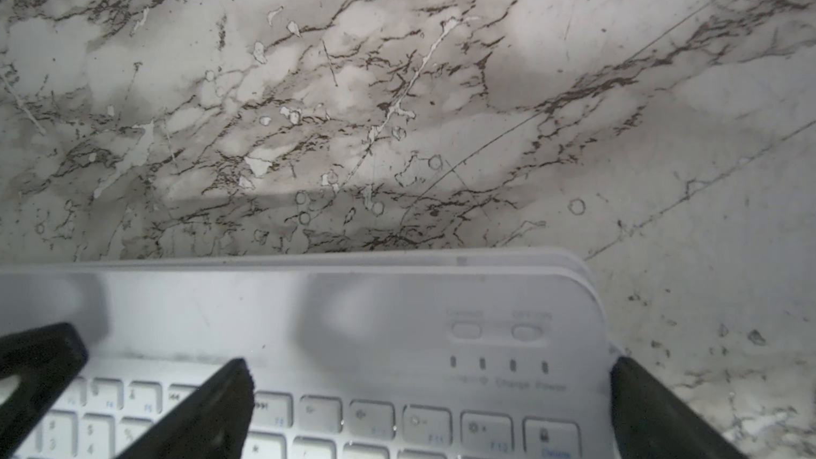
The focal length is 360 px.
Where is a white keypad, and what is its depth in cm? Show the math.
Pixel: (425, 421)
Endpoints: (403, 426), (451, 426)
Span in the image = 451 - 403 = 48 px
Actual span ≈ 1.3 cm
Distance = focal length · actual span / span in the image = 360 · 1.3 / 48 = 9.8 cm
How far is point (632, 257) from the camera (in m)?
0.128
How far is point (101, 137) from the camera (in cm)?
18.7
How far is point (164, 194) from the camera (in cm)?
17.6
